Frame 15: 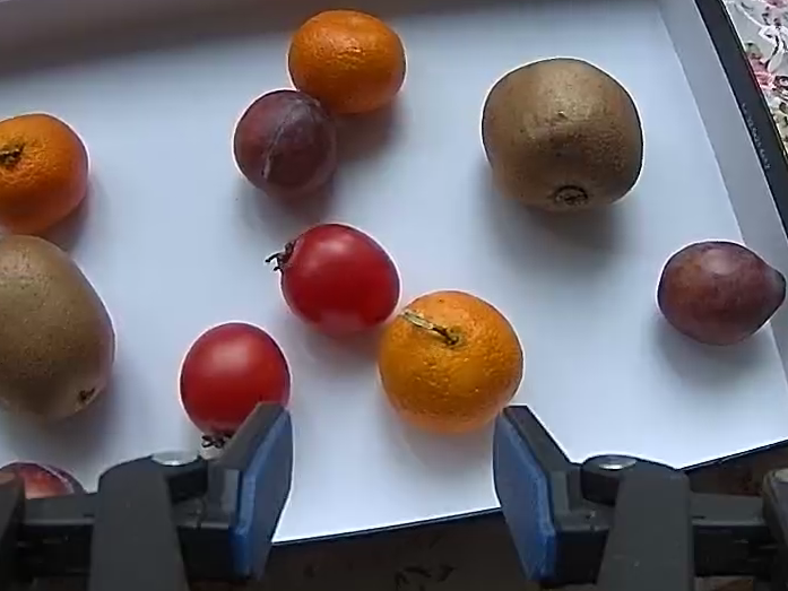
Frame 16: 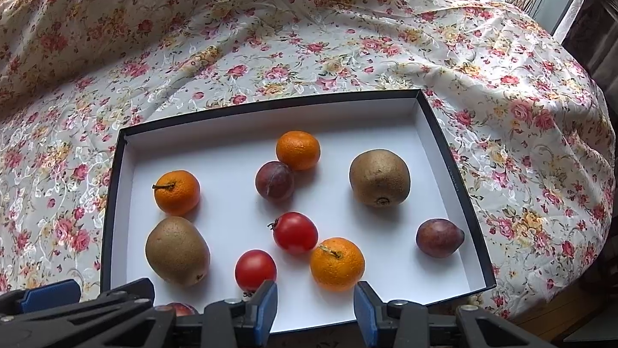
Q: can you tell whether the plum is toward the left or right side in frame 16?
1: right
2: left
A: 1
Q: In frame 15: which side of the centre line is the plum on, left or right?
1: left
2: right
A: 2
